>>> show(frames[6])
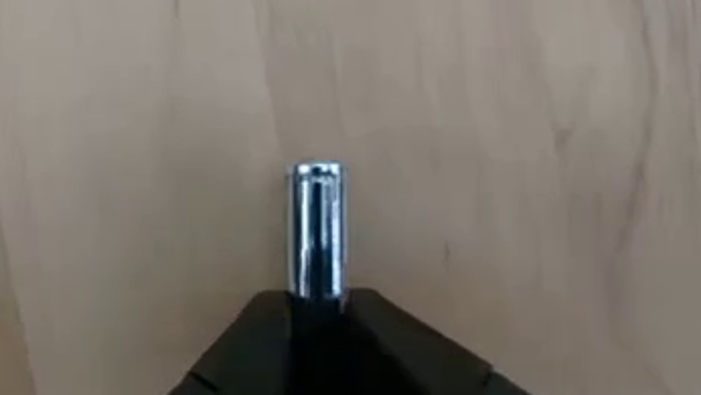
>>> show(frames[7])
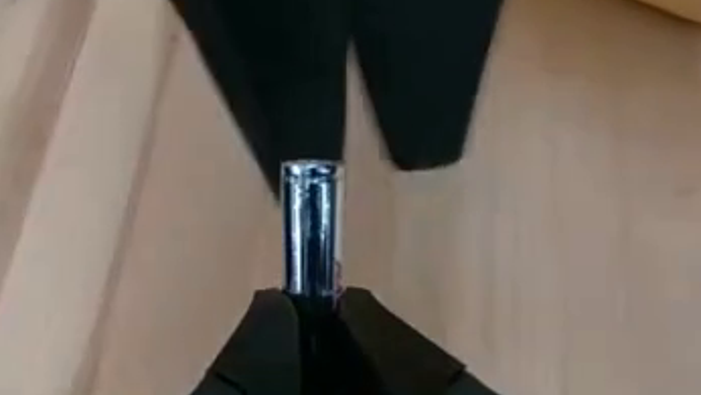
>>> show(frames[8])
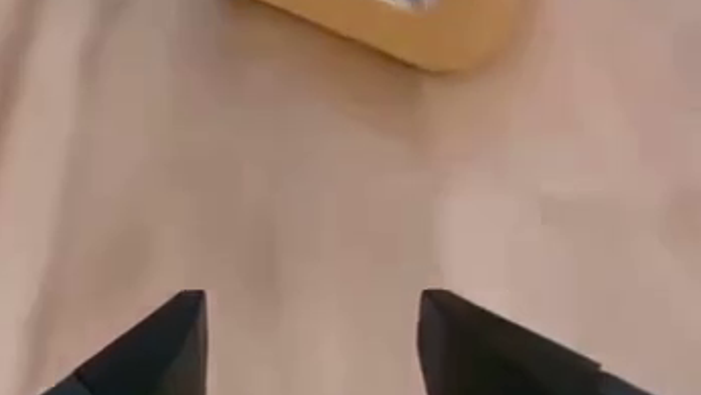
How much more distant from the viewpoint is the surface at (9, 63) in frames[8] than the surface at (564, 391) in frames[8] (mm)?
311 millimetres

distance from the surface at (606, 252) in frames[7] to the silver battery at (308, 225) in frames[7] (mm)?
126 millimetres

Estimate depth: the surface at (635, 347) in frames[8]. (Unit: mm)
291 millimetres

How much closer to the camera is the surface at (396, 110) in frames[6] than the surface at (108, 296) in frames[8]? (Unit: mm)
218 millimetres

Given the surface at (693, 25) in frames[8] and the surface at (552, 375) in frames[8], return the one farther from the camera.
The surface at (693, 25) in frames[8]

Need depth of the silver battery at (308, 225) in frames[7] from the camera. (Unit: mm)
101 millimetres

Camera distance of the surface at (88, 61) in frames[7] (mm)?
270 millimetres

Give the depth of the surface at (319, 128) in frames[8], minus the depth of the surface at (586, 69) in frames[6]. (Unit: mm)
262 millimetres

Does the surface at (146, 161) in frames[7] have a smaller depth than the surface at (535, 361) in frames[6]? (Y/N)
N

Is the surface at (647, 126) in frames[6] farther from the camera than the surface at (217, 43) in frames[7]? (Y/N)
N

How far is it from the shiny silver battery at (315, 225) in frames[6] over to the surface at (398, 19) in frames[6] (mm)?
28 millimetres

